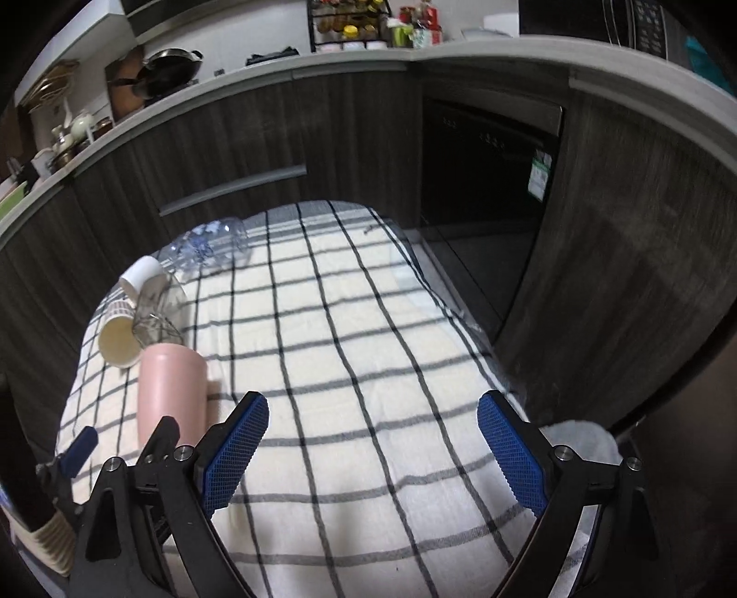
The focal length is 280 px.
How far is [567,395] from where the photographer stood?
43.1 centimetres

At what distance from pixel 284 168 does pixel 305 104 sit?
24.0cm

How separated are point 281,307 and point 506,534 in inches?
12.83

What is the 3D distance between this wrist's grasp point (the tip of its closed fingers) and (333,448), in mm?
117

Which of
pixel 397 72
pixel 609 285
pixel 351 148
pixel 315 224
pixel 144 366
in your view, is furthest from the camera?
pixel 351 148

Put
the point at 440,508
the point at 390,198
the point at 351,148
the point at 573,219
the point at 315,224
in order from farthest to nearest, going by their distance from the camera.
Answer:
the point at 390,198 > the point at 351,148 > the point at 315,224 > the point at 573,219 > the point at 440,508

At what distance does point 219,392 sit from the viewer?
253 mm

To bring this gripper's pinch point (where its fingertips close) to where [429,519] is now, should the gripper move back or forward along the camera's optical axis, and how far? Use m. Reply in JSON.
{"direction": "forward", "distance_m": 0.030}

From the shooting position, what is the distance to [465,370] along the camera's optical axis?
257 millimetres

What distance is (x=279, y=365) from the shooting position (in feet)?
0.901

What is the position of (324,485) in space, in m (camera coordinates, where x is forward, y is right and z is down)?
(0.192, -0.038, 0.134)

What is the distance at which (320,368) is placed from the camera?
0.885 ft

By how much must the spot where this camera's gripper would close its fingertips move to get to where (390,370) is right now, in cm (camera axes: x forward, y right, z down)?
(13.4, 1.5, 1.5)

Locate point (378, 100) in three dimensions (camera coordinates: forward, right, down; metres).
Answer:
(0.727, 0.019, -0.698)

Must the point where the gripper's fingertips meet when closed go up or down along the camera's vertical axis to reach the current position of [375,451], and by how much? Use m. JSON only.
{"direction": "down", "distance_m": 0.073}

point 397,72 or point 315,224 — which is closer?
point 315,224

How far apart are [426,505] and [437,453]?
0.145 ft

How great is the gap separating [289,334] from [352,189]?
814 mm

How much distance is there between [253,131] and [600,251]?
0.966 metres

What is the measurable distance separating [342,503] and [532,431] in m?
0.167

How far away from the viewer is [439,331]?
29.2cm

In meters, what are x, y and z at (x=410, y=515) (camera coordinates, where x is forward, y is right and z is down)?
(0.166, 0.027, 0.143)

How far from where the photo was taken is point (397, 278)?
35.1cm

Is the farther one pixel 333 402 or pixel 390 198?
pixel 390 198

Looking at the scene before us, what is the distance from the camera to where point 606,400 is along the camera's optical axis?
32.4 cm

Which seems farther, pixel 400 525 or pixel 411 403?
pixel 411 403

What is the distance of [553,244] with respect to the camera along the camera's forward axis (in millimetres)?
403
